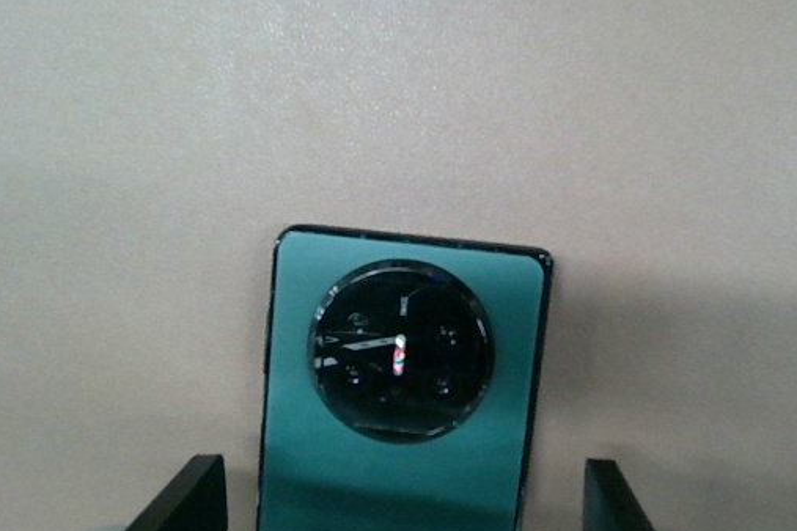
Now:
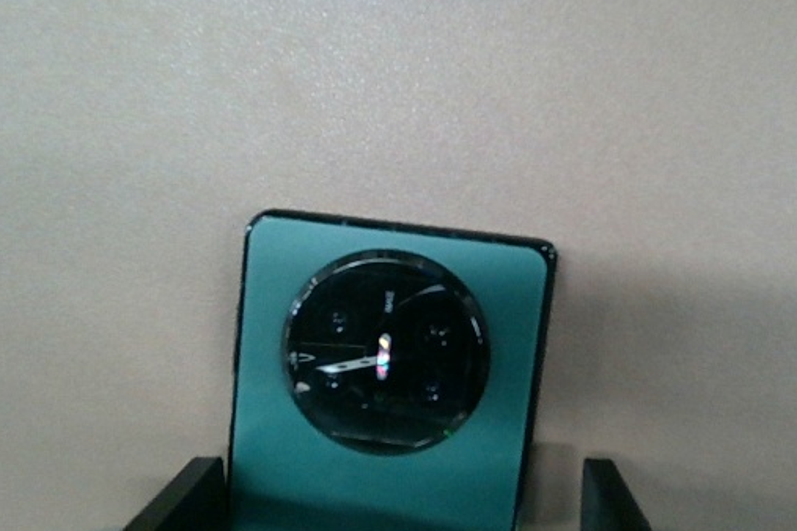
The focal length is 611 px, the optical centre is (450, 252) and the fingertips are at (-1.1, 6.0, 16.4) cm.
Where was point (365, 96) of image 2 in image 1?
[379, 122]
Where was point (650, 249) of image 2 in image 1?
[637, 255]
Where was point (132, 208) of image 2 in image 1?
[171, 223]
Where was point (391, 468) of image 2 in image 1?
[406, 454]
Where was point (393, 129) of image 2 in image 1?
[405, 151]
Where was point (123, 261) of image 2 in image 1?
[162, 272]
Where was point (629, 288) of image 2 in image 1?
[619, 290]
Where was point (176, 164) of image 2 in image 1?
[210, 184]
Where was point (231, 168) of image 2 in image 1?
[260, 188]
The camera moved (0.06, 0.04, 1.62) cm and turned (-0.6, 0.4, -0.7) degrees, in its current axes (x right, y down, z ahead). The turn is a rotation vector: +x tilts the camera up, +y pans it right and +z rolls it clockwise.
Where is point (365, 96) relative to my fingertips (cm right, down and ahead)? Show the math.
Same point in image 1: (379, 122)
Lens distortion: small
Corrected for the turn = (379, 122) rotated by (0.6, -0.4, 0.7) degrees = (376, 114)
Shift in y = 114 - 96 = 18 px
Pixels from centre = 114 - 252 = -138 px
Depth = (focal length * move down - pixels from centre * move ahead) / shift = (611 * 0.04 - (-138) * 1.62) / 18 = (24.44 - (-223.56)) / 18 = 248 / 18 = 13.8 cm
Right of the camera = (x - centre x) * depth / focal length = (365 - 450) * 13.8 / 611 = -1.9 cm
Down from the camera = (y - centre y) * depth / focal length = (96 - 252) * 13.8 / 611 = -3.5 cm
Offset = (right, down, depth) - fingertips = (-1.9, -3.5, 13.8) - (-1.1, 6.0, 16.4) = (-0.8, -9.5, -2.6) cm
Is that point where the fingertips would close? no
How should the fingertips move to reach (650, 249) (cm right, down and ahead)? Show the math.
Same point in image 1: (637, 255)
Lens distortion: small
Corrected for the turn = (637, 255) rotated by (0.6, -0.4, 0.7) degrees = (632, 251)
Shift in x = 632 - 650 = -18 px
Pixels from centre = 632 - 450 = 182 px
Depth = (focal length * move right - pixels from centre * move ahead) / shift = (611 * 0.06 - 182 * 1.62) / (-18) = (36.66 - 294.84) / (-18) = -258.18 / (-18) = 14.3 cm
Right of the camera = (x - centre x) * depth / focal length = (650 - 450) * 14.3 / 611 = 4.7 cm
Down from the camera = (y - centre y) * depth / focal length = (249 - 252) * 14.3 / 611 = -0.1 cm
Offset = (right, down, depth) - fingertips = (4.7, -0.1, 14.3) - (-1.1, 6.0, 16.4) = (5.8, -6.1, -2.1) cm
Is that point where the fingertips would close? no
